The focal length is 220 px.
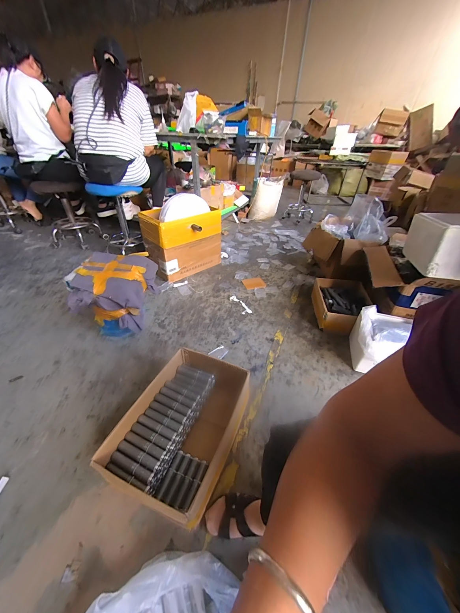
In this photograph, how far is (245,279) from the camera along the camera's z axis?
147.4cm

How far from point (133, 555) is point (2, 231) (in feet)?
8.503

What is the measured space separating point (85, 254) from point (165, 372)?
4.564 ft

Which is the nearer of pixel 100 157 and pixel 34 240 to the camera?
pixel 100 157

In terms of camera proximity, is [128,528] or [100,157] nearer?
[128,528]

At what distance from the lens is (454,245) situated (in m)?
0.727

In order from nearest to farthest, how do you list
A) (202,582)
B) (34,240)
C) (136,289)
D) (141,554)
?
1. (202,582)
2. (141,554)
3. (136,289)
4. (34,240)

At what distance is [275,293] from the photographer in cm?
138.3

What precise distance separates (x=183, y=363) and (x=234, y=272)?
0.890 metres

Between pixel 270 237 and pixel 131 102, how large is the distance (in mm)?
1353

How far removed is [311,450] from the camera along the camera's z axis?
230 mm

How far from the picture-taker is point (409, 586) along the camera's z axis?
1.307ft

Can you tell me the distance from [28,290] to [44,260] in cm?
35.5

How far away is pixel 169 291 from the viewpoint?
135.6 cm

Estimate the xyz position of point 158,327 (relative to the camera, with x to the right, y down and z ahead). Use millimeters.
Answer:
(-361, 106, 1103)

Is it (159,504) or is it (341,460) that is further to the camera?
(159,504)

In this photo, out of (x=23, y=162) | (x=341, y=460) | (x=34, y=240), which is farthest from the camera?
(x=34, y=240)

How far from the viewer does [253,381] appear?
86.7 centimetres

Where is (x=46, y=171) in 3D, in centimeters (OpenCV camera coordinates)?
(-123.4, -90.7, 148.3)

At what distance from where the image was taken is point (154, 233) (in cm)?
126.1

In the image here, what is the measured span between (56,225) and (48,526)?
1957mm

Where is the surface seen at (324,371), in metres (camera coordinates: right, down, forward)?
(0.398, 0.273, 0.928)

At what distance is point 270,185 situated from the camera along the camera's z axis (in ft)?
7.876
